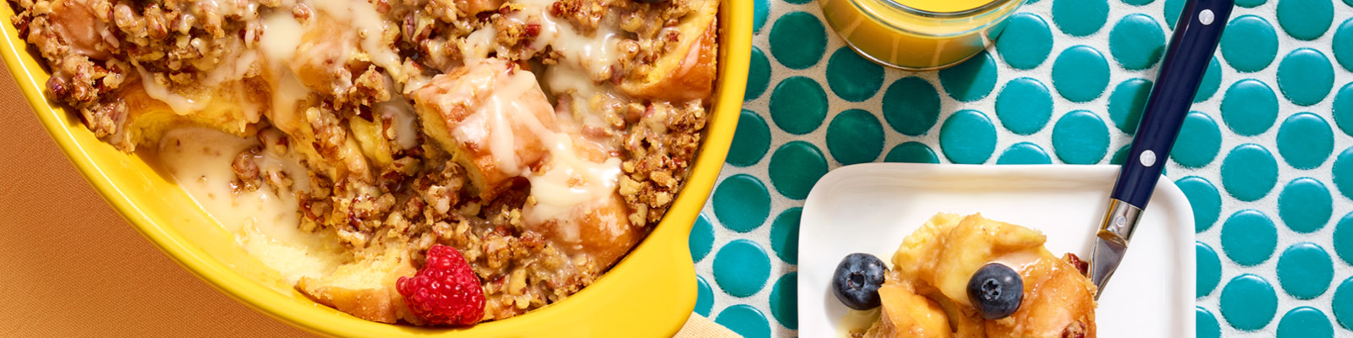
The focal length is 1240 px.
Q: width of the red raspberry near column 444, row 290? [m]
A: Best guess: 0.02 meters.
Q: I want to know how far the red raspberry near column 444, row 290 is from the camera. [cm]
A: Depth: 34 centimeters.
